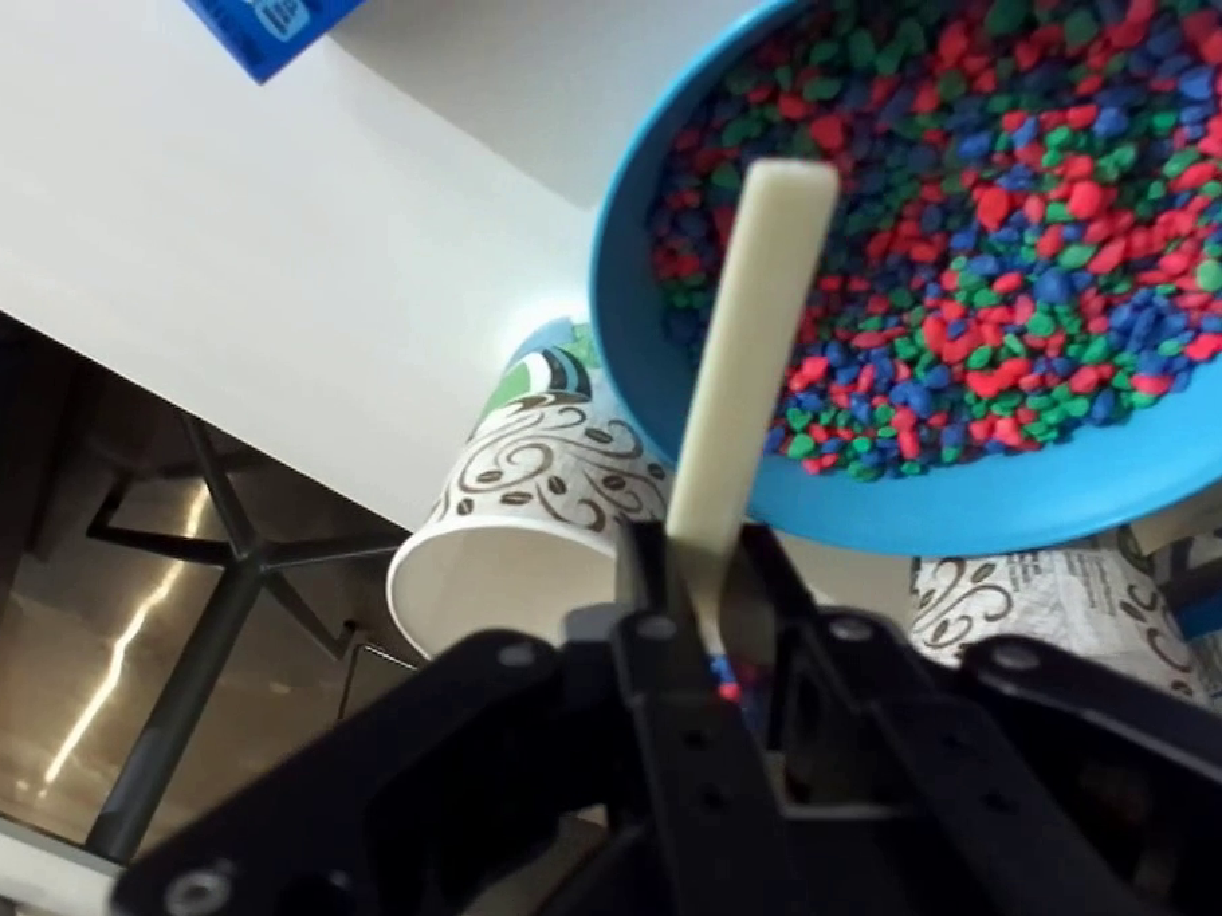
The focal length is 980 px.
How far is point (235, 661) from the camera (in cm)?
205.8
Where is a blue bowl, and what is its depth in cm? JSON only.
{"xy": [934, 515], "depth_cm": 29.7}
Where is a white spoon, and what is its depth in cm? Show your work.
Location: (754, 362)
Edge pixels: (694, 390), (775, 410)
Size in pixels = sqrt((775 - 694)^2 + (410 - 390)^2) = 83 px
Real size: about 1.2 cm
Distance = focal length * real size / size in pixels = 980 * 1.2 / 83 = 14.2 cm
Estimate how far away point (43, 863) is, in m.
1.00
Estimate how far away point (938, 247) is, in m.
0.27
